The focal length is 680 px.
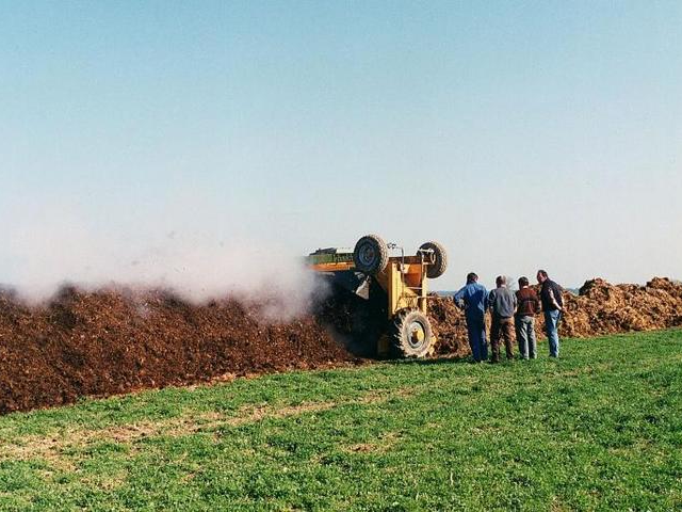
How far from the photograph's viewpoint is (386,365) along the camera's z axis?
56.3ft

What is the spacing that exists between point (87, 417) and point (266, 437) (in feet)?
11.7

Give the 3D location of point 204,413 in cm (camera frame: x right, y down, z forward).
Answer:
(-229, 264, 1151)

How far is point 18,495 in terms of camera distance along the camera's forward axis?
24.1 ft

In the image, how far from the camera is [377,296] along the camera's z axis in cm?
1906

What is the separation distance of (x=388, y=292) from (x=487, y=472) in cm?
1128

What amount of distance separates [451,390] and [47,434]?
22.7 feet

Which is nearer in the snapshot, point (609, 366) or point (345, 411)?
point (345, 411)

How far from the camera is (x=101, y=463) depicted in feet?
27.9

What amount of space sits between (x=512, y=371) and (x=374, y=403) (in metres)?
4.36

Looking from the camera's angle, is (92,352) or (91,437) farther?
(92,352)

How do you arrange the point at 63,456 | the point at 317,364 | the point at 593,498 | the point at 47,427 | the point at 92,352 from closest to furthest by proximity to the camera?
the point at 593,498 < the point at 63,456 < the point at 47,427 < the point at 92,352 < the point at 317,364

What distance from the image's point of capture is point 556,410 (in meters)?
10.6

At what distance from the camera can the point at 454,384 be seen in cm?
1356

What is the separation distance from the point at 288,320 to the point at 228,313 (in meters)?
1.69

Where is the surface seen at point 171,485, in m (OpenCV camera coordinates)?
(-1.85, 2.50, 7.48)

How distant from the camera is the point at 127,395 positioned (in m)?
13.4

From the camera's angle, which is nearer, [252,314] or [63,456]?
[63,456]

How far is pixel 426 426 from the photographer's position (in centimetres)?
1000

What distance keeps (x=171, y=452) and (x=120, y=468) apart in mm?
791

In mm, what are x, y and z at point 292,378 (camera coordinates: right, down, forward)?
(-1057, 2668, 14946)

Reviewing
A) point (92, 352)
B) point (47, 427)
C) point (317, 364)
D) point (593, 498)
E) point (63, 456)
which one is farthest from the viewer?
point (317, 364)

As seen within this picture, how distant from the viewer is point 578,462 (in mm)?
7872
